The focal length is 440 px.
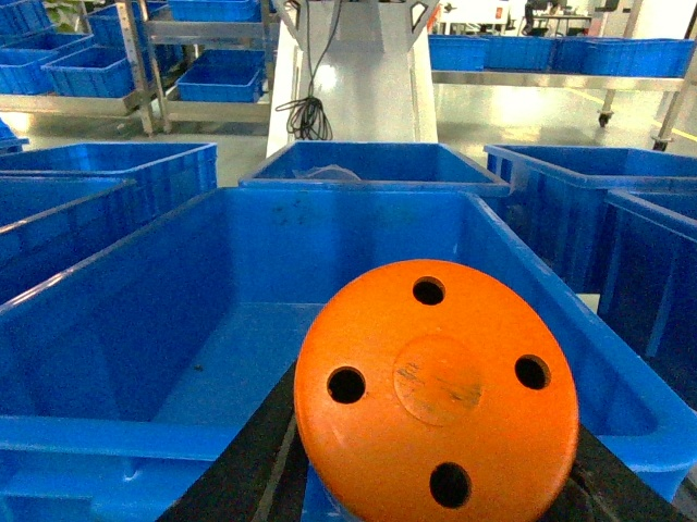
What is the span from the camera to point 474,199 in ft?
1.647

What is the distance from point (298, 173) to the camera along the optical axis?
2.760 feet

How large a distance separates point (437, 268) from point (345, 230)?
0.474m

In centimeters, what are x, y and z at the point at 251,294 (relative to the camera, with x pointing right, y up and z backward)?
(-13.9, -3.0, -57.5)

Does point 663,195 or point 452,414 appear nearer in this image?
point 452,414

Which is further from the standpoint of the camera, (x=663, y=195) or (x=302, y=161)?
(x=302, y=161)

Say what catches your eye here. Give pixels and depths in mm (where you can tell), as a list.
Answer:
- round orange cap (436, 393): 63 mm
- wide blue container (143, 436)

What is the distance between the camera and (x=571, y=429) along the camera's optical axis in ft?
0.210

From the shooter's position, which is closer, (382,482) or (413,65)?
(382,482)

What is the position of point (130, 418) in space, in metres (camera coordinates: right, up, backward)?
(-0.177, -0.115, -0.341)

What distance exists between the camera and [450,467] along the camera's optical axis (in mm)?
61

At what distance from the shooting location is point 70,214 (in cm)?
43.8

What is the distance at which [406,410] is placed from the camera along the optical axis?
0.063 metres

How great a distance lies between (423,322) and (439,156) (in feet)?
3.070

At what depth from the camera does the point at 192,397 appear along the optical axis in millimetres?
411

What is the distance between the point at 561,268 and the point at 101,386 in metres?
0.592

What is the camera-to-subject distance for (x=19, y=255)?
0.373m

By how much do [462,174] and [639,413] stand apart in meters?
0.618
